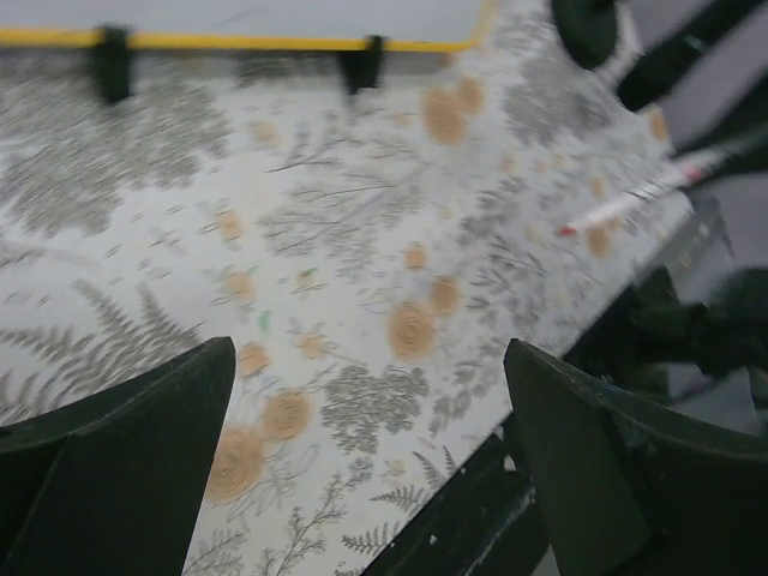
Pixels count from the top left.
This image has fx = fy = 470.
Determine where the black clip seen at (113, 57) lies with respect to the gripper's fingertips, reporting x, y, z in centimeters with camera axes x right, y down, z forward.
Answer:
[-11.7, -12.5, 6.1]
